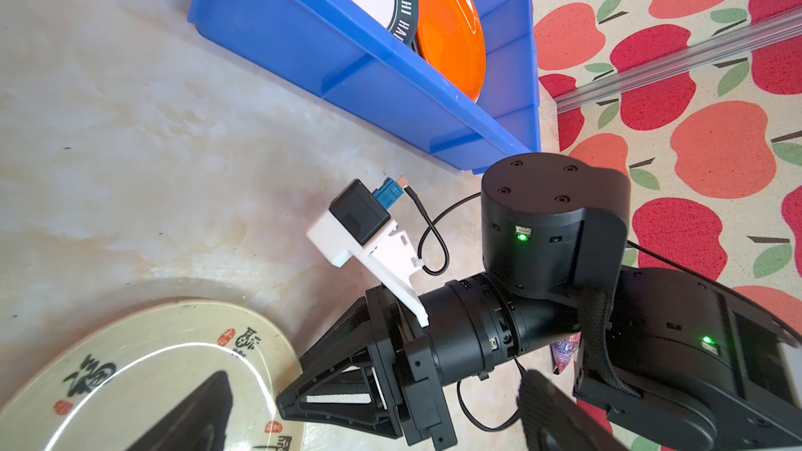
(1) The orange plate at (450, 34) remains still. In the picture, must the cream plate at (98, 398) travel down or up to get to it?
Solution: up
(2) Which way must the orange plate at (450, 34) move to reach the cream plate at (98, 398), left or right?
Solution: left
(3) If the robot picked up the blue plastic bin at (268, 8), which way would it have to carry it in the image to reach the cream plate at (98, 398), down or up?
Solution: down
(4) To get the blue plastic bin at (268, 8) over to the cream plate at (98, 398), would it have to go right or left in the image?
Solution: left
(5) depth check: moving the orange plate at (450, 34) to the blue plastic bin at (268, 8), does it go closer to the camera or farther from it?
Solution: closer
